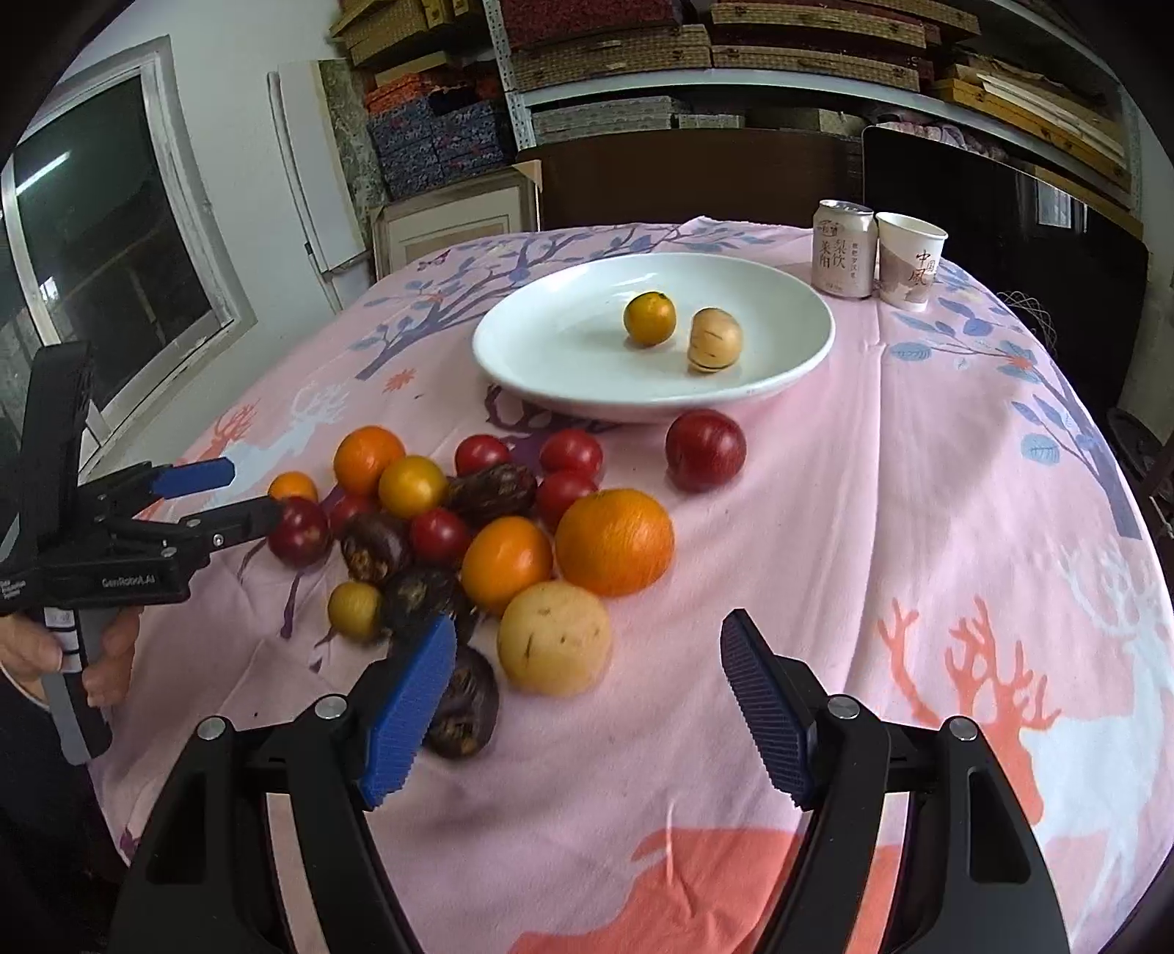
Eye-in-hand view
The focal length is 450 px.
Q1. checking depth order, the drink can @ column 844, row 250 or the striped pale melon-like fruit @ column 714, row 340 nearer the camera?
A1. the striped pale melon-like fruit

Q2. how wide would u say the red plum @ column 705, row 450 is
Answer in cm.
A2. 3.8 centimeters

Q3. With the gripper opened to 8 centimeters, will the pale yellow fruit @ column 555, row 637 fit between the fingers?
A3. yes

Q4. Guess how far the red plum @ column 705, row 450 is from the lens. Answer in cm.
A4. 19.7 centimeters

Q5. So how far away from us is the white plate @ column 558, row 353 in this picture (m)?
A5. 0.322 meters

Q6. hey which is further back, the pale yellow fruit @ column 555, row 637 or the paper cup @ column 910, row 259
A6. the paper cup

